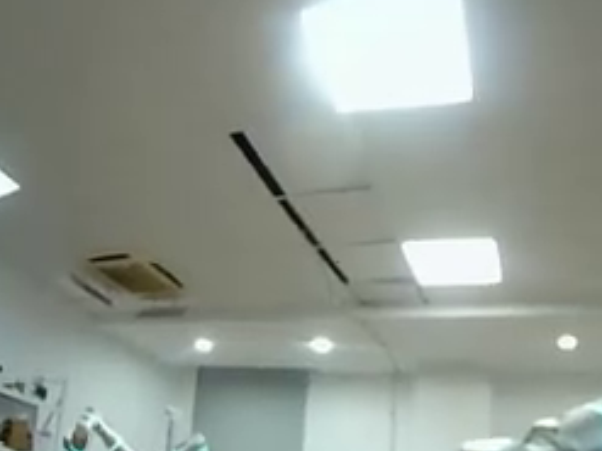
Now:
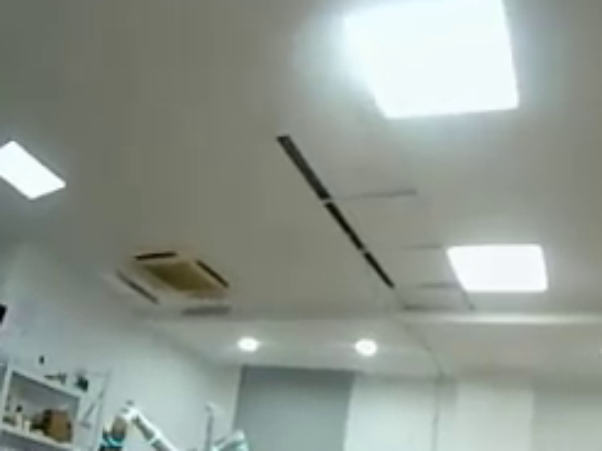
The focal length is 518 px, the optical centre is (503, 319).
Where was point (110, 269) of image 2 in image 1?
[65, 272]
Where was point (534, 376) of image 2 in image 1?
[491, 369]
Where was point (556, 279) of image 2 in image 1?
[510, 272]
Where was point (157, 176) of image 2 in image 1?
[110, 176]
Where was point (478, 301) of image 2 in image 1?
[433, 295]
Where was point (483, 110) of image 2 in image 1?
[440, 104]
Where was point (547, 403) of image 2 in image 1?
[503, 395]
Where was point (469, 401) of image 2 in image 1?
[426, 396]
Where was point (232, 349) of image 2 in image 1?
[188, 351]
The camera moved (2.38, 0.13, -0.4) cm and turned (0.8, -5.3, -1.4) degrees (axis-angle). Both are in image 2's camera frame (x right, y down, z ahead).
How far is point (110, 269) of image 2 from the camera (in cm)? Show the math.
Match in image 1: (65, 272)
Lens distortion: too large to triangulate
Estimated depth ≈ 358.4 cm
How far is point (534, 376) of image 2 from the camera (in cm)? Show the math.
Match in image 1: (491, 369)
Lens distortion: small
Corrected for the turn = (491, 369) rotated by (-0.8, 5.3, 1.4) degrees = (538, 377)
Parallax in x = 538 - 534 = 4 px, too small to triangulate
Estimated depth ≈ 506.1 cm
